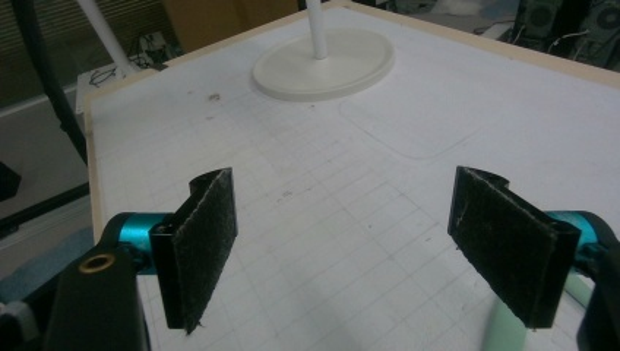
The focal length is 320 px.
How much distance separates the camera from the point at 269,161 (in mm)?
331

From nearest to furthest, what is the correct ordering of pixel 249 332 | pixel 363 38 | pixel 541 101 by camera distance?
pixel 249 332 → pixel 541 101 → pixel 363 38

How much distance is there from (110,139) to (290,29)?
1.217 feet

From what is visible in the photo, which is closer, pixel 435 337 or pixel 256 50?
pixel 435 337

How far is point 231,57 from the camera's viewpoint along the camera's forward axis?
553 millimetres

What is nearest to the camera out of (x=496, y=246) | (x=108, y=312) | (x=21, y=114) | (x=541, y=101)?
(x=108, y=312)

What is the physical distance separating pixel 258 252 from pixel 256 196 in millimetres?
62

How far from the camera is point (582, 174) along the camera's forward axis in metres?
0.254

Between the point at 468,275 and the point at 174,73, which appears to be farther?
the point at 174,73

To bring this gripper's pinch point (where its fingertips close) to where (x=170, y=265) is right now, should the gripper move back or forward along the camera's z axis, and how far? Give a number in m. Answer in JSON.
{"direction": "back", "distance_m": 0.047}

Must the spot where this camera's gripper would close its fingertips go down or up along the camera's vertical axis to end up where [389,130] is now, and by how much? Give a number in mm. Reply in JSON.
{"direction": "up", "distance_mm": 53}

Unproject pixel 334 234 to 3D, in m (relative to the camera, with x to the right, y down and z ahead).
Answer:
(0.019, 0.048, 0.253)

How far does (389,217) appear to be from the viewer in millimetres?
255

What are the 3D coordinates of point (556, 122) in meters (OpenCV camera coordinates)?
(0.236, -0.051, 0.303)

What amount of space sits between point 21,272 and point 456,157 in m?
0.515

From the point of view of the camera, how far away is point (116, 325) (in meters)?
0.046

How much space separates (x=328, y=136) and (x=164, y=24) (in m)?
2.146

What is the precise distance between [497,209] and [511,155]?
0.802ft

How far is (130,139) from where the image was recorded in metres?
0.412

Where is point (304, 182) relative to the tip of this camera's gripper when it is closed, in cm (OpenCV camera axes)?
(-1.4, 0.0, 18.8)

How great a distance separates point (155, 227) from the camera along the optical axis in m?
0.068

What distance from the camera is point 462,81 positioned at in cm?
38.0

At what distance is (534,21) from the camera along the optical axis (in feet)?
4.321

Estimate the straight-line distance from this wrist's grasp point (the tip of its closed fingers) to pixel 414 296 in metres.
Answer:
0.134

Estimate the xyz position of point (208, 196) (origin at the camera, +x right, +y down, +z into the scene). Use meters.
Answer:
(-0.027, 0.006, 0.083)

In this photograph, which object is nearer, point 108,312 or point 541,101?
point 108,312

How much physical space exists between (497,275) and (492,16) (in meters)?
2.305
